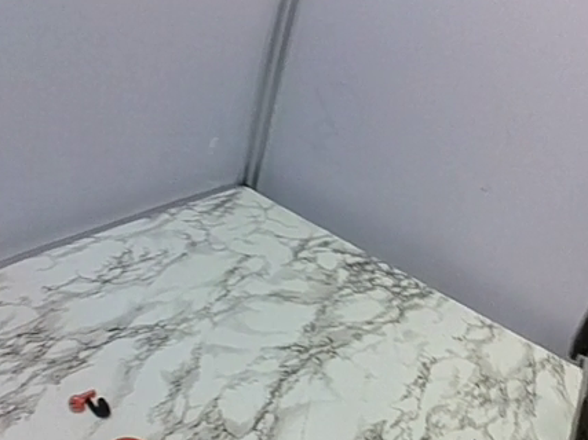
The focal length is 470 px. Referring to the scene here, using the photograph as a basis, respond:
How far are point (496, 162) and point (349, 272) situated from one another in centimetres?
28.8

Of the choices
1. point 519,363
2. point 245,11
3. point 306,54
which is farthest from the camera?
point 306,54

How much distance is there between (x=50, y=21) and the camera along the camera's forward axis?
0.498 metres

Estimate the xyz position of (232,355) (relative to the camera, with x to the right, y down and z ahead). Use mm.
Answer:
(-73, 154, 516)

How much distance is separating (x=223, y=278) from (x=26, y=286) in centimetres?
27.2

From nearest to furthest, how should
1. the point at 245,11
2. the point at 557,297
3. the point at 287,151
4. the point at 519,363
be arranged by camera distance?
1. the point at 519,363
2. the point at 557,297
3. the point at 245,11
4. the point at 287,151

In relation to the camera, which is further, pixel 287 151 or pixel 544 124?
pixel 287 151

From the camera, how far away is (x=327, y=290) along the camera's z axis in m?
0.667

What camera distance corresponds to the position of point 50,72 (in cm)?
53.2

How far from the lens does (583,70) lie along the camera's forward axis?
1.800 ft

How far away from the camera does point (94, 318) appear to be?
51.9cm

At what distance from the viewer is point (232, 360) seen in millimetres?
509

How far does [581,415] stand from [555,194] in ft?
1.075

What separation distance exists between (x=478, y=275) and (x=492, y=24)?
409 mm

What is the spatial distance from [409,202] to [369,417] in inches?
16.18

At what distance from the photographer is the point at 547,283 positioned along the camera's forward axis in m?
0.659

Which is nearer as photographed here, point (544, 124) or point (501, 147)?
point (544, 124)

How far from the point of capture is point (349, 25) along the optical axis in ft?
2.496

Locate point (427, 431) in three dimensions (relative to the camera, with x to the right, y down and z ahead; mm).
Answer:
(143, 233, 461)

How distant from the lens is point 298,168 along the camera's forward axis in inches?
35.65

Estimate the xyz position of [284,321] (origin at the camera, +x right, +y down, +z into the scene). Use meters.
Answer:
(-0.013, 0.130, 0.590)

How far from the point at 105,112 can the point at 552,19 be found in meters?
0.660

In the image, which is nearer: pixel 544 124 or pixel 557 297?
pixel 544 124
